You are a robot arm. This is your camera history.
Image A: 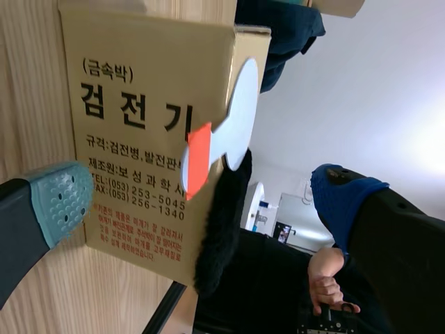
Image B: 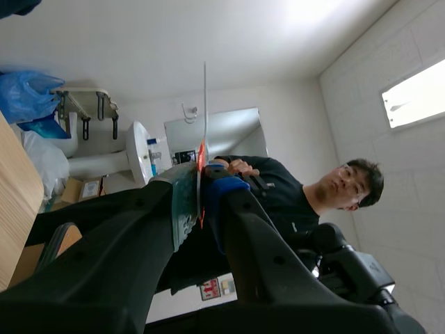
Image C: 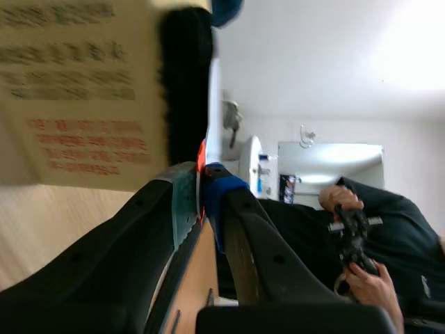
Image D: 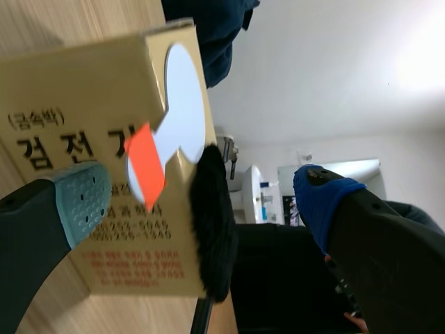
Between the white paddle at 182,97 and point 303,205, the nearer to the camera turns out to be point 303,205.
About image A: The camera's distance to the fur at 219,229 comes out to 16.5 cm.
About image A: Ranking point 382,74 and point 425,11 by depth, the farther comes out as point 382,74.
